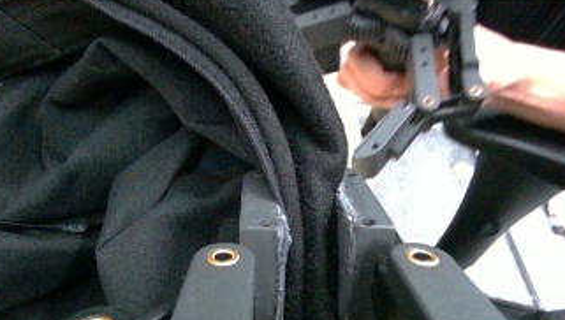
(1) does the camera sit more than 86 inches from the spot at pixel (553,241)
Write 1 for yes and 0 for no.
Solution: 0
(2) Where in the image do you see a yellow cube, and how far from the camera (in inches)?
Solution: not in this picture
(3) How far into the scene is the spot at pixel (74,296), counting from the camera (inches)?
Solution: 5.3
(4) black fabric visible? Write 1 for yes and 0 for no.
Solution: 1
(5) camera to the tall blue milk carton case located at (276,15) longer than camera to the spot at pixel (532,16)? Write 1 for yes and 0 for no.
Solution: not in frame
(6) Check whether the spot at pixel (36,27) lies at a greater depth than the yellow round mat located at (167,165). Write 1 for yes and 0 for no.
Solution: not in frame
